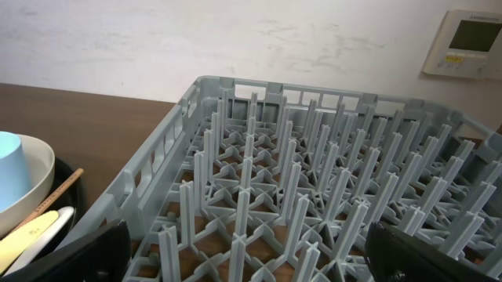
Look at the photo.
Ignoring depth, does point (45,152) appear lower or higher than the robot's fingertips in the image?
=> higher
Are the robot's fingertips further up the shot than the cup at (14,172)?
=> no
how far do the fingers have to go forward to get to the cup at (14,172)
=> 6.0 inches
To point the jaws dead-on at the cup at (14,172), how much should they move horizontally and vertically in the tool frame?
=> left 9.7 inches / down 2.7 inches
